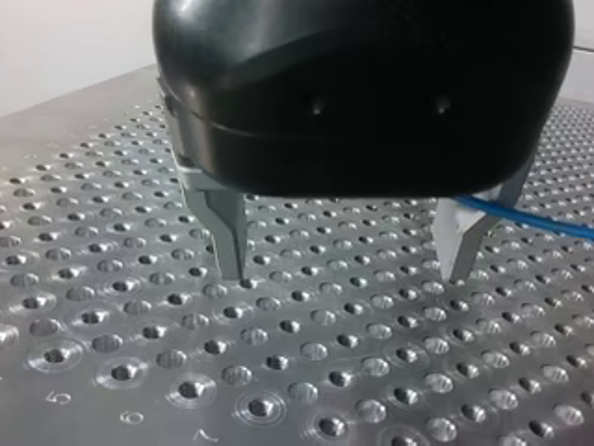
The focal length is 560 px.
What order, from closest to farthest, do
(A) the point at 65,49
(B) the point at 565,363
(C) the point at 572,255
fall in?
(B) the point at 565,363, (C) the point at 572,255, (A) the point at 65,49

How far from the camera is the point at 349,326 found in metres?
0.20

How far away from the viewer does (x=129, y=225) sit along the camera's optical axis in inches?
9.39

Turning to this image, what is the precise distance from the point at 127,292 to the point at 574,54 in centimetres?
112.9

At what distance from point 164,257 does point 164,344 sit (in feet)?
0.17

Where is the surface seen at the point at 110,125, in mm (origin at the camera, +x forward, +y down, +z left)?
(350, -60, 115)

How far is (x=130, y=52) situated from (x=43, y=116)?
989mm

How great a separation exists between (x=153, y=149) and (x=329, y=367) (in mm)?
195

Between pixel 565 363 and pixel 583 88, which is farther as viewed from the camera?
pixel 583 88

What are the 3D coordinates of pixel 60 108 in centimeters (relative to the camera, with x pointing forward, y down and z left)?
(36.6, -7.3, 15.1)

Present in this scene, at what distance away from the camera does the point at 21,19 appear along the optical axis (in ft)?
4.22

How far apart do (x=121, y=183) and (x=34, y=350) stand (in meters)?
0.13

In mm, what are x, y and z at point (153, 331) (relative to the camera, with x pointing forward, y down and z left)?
(179, 35, 46)

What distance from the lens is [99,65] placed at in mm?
1291

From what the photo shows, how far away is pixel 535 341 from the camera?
206 millimetres

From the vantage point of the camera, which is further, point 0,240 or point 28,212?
point 28,212

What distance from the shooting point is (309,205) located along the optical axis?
28.6cm

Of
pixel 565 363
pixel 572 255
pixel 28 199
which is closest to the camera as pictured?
pixel 565 363

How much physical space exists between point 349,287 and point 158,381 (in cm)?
8.8

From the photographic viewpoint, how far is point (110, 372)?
0.16m

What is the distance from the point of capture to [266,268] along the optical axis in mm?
224

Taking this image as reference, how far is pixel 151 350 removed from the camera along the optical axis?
0.556 feet

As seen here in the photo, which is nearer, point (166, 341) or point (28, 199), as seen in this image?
point (166, 341)
